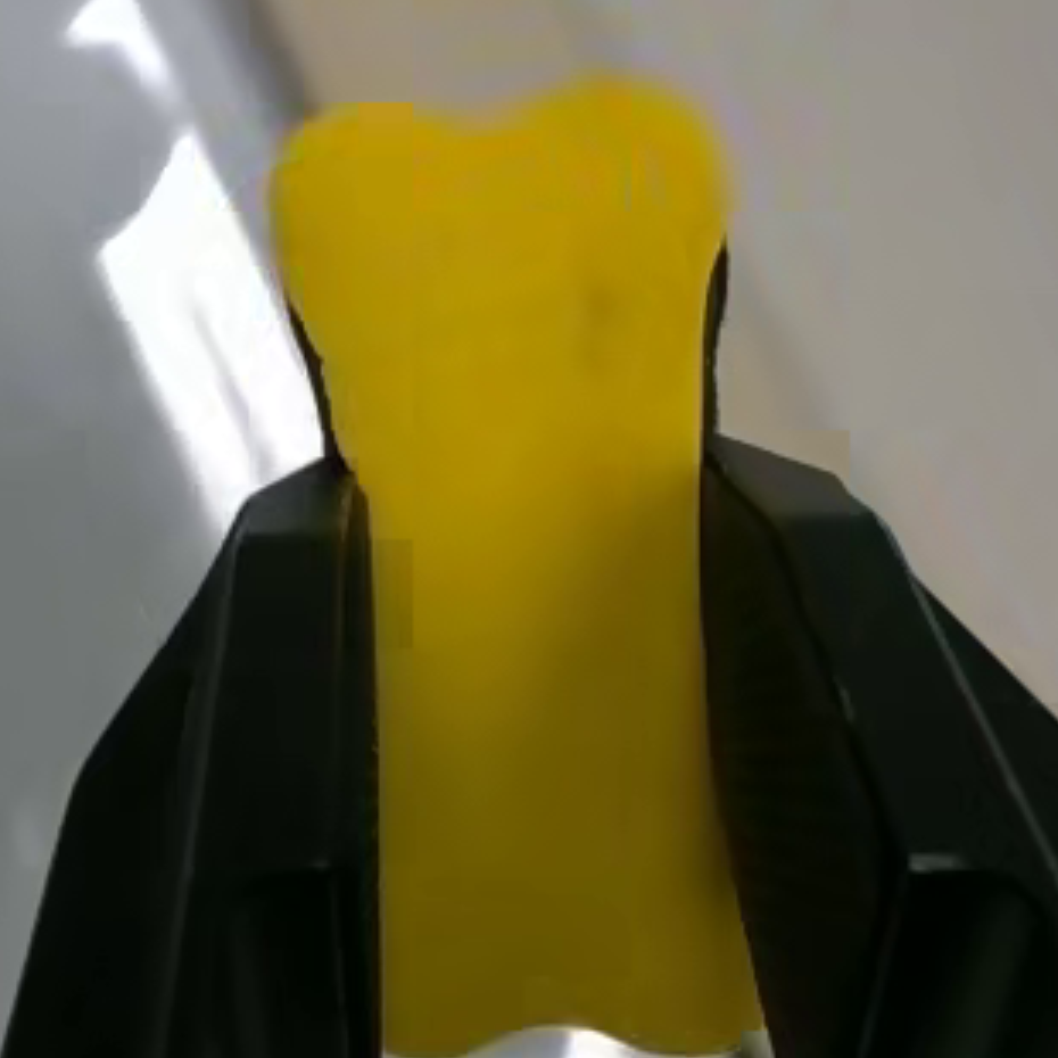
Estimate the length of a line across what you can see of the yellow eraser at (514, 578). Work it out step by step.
True size ≈ 6.2 cm
Endpoints: (497, 115), (532, 1029)
Apparent size = sqrt((532 - 497)^2 + (1029 - 115)^2) = 915 px
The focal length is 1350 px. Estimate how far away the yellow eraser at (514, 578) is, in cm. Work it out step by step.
Distance from the camera = focal length * true size / apparent size = 1350 * 6.2 / 915 = 9.1 cm
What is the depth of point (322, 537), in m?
0.08
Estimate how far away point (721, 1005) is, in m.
0.09
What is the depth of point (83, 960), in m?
0.06
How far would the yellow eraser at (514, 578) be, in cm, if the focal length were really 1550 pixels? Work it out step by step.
Distance from the camera = focal length * true size / apparent size = 1550 * 6.2 / 915 = 10.5 cm
